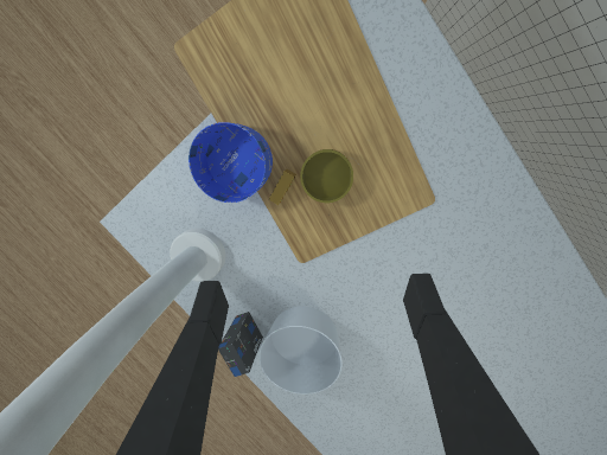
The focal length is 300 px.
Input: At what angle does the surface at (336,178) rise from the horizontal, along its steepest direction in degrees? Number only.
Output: 0
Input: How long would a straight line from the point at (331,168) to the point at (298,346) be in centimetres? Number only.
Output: 32
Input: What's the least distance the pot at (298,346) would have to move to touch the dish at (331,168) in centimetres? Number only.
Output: 19
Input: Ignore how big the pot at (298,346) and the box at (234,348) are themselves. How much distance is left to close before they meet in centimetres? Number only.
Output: 1
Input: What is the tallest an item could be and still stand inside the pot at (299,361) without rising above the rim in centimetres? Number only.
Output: 6
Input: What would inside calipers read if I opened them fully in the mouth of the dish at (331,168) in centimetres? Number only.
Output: 7
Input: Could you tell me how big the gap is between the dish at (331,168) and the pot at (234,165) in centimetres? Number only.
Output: 5
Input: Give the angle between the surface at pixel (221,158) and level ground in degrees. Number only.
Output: 0
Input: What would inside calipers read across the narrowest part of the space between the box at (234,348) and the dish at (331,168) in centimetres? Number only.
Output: 25
